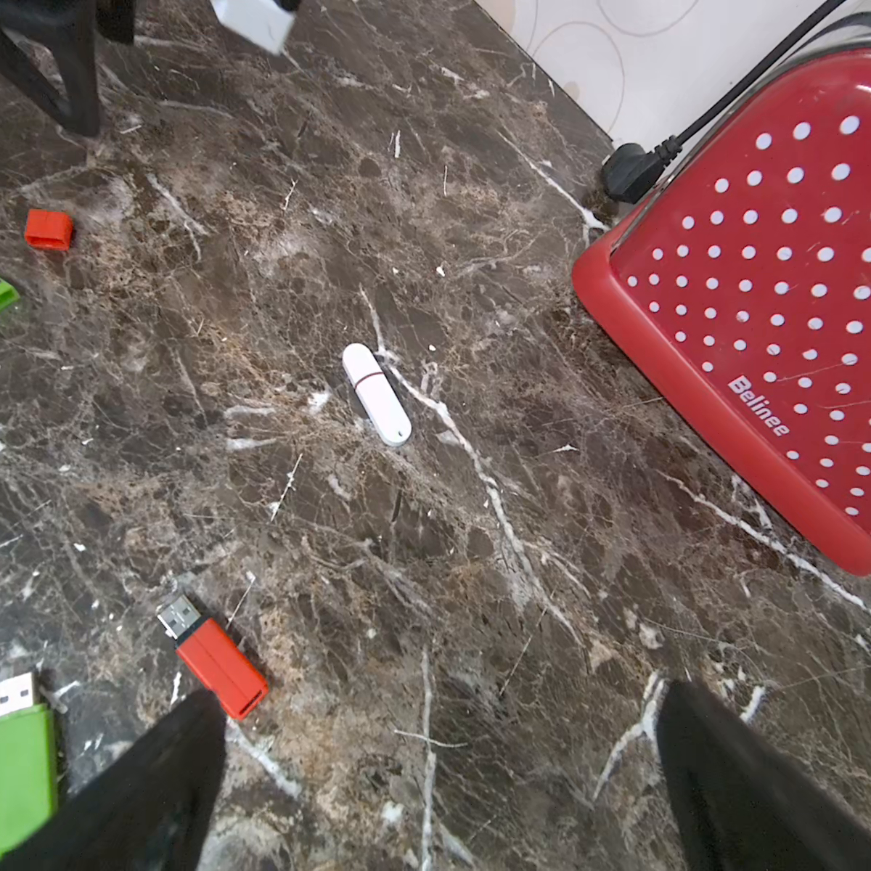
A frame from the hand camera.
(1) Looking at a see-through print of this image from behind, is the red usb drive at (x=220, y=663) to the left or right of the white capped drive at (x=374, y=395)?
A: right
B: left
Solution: A
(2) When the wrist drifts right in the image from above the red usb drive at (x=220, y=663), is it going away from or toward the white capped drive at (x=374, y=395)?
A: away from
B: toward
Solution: B
